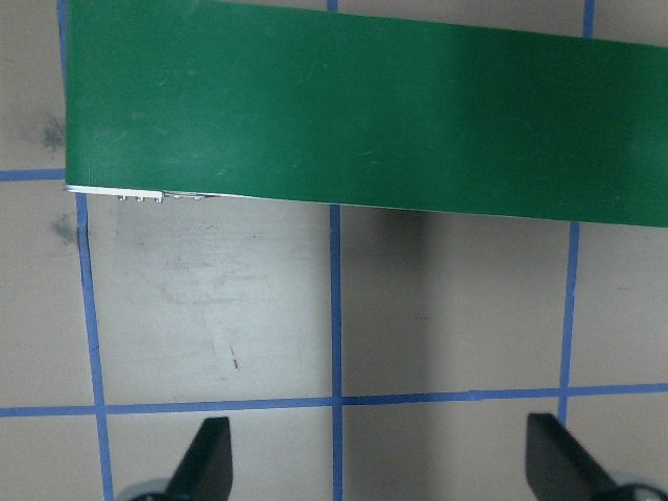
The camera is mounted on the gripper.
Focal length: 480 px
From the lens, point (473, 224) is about 0.483 m away.
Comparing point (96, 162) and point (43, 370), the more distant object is point (43, 370).
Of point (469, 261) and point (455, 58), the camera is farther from point (469, 261).
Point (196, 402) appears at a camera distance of 0.496 m.
